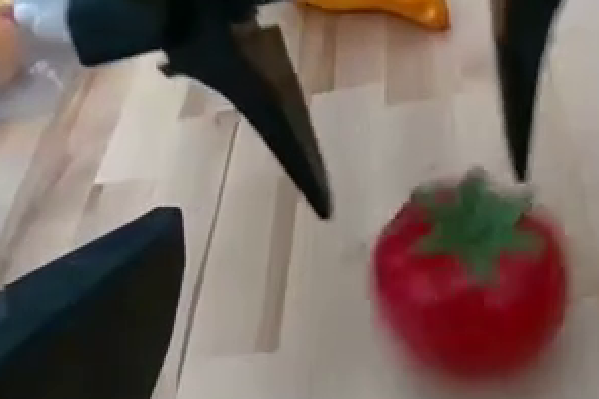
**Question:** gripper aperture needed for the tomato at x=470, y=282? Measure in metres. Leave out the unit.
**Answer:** 0.065

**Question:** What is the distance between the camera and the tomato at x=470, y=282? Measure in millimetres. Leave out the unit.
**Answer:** 205

